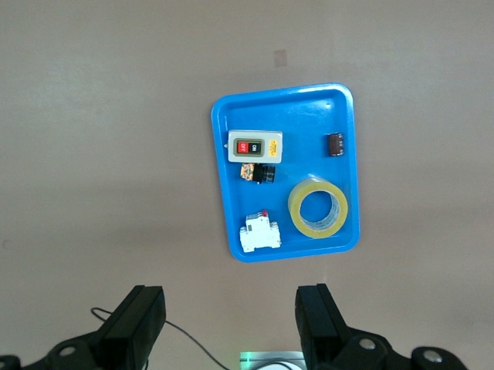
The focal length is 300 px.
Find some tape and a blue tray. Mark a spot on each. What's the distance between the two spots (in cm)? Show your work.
Tape: pixel (321, 229), depth ≈ 58.6 cm
Blue tray: pixel (307, 113), depth ≈ 57.8 cm
Difference across the image ≈ 22.7 cm
Depth difference = 58.6 - 57.8 = 0.8 cm
Total distance = √(difference across the image² + depth difference²) = √(22.7² + 0.8²) = 22.7 cm
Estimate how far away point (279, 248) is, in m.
0.611
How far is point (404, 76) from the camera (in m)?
0.564
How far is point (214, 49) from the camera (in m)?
0.553
